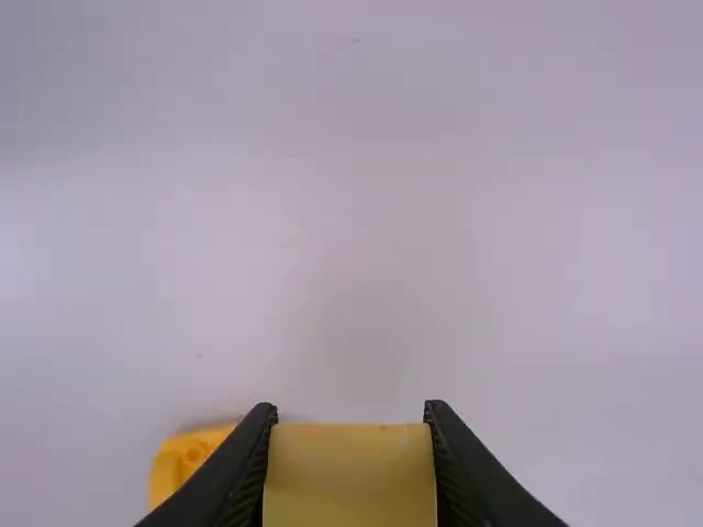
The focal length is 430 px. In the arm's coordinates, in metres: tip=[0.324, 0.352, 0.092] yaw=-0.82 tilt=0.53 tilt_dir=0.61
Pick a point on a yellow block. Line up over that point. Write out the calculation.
Yellow block: pixel (352, 484)
Going straight down, the gripper lands at: (356, 426)
Offset right in the image ≈ -0.002 m
Offset up in the image ≈ -0.005 m
Image right, in the arm's axes = (cos(yaw), sin(yaw)) = (cos(-0.82), sin(-0.82)) = (0.682, -0.731)
Image up, in the arm's axes = (-sin(yaw), cos(yaw)) = (0.731, 0.682)
Move = offset right × image right + offset up × image up = -0.002 × (0.682, -0.731) + (-0.005) × (0.731, 0.682) = (-0.005, -0.002) m
New position = tip + move = (0.324, 0.352) + (-0.005, -0.002) = (0.319, 0.350) m
Length of the move = √((-0.005)² + (-0.002)²) = 0.005 m
Lined up already (within 0.02 m)? 0.005 < 0.02, so yes
